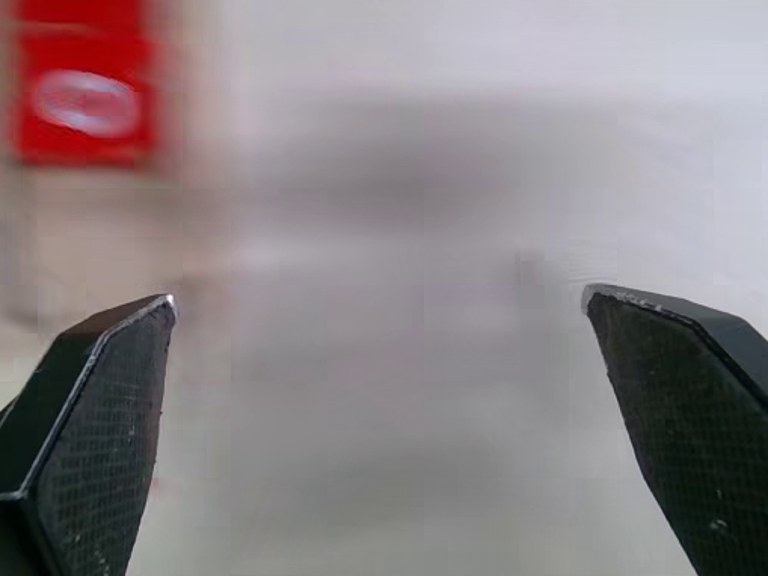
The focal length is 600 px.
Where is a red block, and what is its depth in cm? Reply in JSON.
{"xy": [88, 98], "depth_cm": 12.7}
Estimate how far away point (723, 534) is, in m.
0.068
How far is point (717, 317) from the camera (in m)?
0.075
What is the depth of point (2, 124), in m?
0.126
